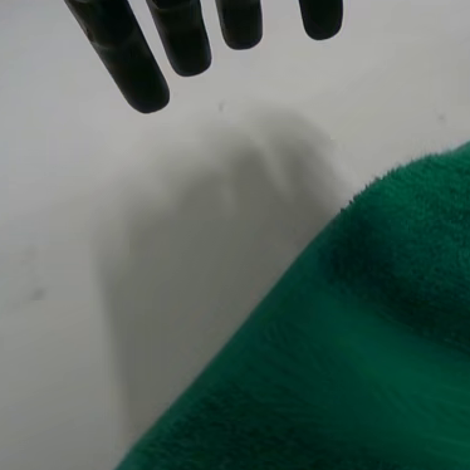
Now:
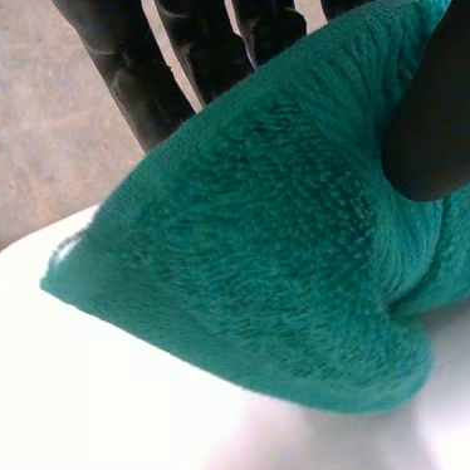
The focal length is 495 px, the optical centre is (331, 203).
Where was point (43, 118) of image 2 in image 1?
out of view
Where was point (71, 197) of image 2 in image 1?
out of view
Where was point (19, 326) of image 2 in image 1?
out of view
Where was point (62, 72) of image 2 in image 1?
out of view
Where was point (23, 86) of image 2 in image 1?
out of view
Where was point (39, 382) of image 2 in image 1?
out of view
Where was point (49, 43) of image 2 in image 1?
out of view
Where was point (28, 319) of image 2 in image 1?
out of view
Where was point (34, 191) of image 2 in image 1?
out of view
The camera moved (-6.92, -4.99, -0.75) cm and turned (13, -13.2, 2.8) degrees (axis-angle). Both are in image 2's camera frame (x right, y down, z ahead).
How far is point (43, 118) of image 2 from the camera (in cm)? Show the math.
Match in image 1: out of view, so can't triangulate
Depth ≈ 63.5 cm
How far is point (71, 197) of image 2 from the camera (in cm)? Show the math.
Match in image 1: out of view, so can't triangulate
Depth ≈ 68.0 cm
